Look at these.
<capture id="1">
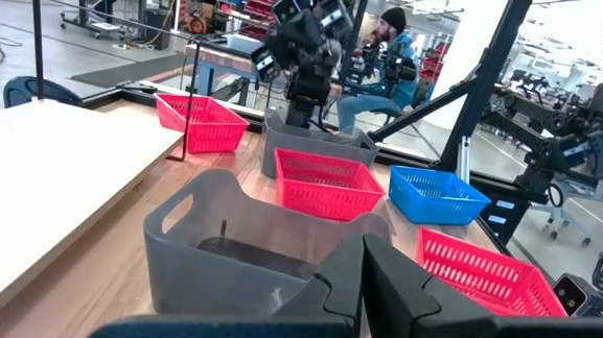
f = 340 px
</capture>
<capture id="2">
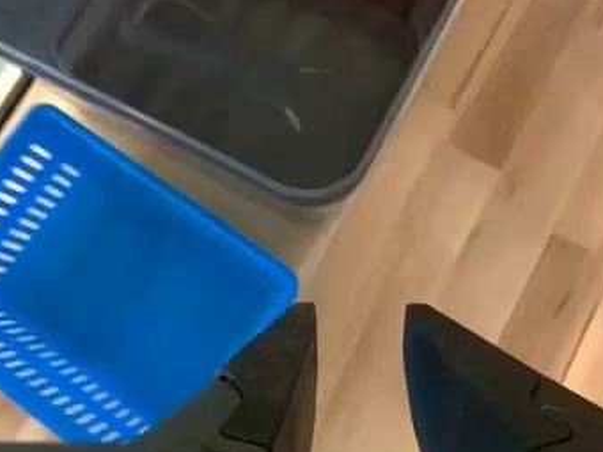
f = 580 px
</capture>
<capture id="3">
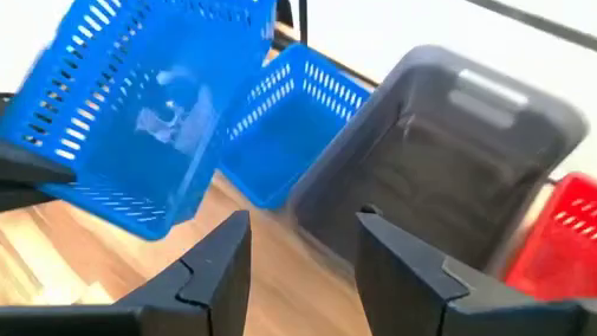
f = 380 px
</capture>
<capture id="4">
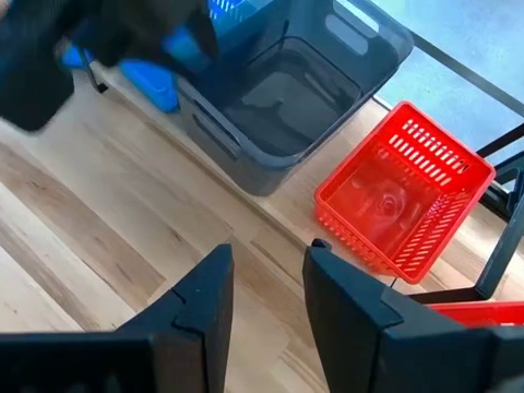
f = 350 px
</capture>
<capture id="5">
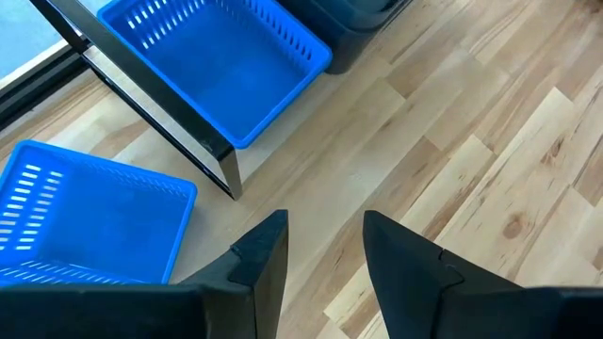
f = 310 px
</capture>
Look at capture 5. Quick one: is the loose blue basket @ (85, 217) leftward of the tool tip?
yes
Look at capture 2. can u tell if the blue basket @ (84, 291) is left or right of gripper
Left, as far as I can tell.
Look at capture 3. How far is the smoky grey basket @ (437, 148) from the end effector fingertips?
The fingertips are 349 millimeters from the smoky grey basket @ (437, 148).
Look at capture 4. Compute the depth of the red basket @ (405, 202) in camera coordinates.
Close to 393 millimeters.
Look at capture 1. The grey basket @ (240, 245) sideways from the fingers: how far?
About 120 millimeters left, I think.
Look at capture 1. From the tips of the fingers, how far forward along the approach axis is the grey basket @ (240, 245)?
The grey basket @ (240, 245): 242 millimeters.
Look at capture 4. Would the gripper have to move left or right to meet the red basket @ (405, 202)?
It's right for the red basket @ (405, 202).
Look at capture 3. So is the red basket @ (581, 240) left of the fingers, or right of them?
I'd say right.
